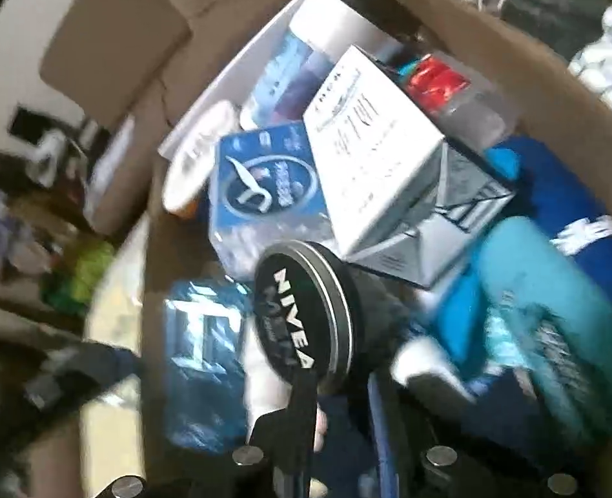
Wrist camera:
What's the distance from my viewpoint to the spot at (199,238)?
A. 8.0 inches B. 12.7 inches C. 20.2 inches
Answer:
B.
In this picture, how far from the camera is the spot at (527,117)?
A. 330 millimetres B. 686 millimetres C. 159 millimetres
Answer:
C.
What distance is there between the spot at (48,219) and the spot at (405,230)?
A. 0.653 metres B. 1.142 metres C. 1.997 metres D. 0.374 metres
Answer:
C.
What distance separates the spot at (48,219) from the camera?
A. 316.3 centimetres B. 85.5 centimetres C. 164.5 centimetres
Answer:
C.
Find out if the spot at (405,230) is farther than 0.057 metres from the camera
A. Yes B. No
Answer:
A.
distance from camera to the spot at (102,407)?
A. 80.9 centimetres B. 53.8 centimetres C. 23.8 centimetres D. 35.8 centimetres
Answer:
B.
